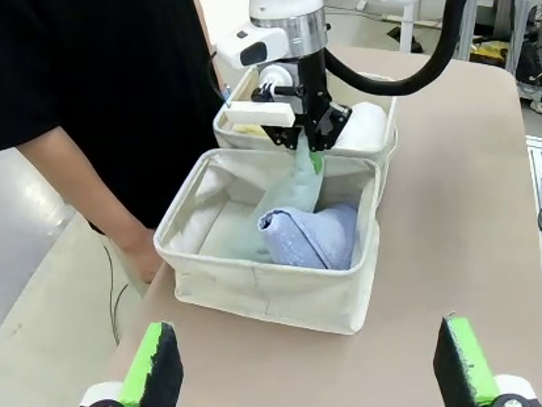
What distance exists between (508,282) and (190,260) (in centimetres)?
47.4

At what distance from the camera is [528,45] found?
2.237m

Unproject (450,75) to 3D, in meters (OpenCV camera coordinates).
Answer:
(0.435, -0.313, 1.071)

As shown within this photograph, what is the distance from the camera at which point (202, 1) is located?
1.533 metres

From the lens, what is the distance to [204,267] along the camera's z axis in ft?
1.990

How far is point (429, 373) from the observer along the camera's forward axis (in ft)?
1.895

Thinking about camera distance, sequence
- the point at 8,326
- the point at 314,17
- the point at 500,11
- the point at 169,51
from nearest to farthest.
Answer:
1. the point at 314,17
2. the point at 169,51
3. the point at 8,326
4. the point at 500,11

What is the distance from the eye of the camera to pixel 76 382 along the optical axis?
1.522 metres

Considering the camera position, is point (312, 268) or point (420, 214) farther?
point (420, 214)

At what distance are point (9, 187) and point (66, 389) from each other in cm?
129.9

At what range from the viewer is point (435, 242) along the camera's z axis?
73.0 cm

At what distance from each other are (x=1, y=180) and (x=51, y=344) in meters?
1.190

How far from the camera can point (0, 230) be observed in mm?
2092

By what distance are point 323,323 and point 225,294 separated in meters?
0.139

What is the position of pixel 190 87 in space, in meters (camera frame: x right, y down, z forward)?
(-0.139, -0.200, 0.798)

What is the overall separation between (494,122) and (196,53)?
0.629 m

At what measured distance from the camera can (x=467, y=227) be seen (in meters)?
0.744

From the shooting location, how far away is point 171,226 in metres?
0.666

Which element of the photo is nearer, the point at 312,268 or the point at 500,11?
the point at 312,268

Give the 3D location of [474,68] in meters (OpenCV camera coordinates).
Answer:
(0.508, -0.340, 1.087)

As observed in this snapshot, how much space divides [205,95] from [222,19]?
684mm

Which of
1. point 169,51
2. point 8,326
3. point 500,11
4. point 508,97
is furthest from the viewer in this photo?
point 500,11

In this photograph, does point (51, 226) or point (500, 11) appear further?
point (500, 11)
